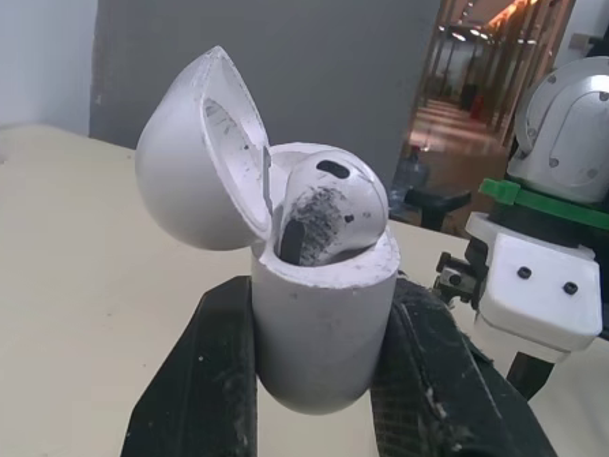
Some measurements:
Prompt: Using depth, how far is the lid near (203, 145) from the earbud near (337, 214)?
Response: I get 2.0 cm.

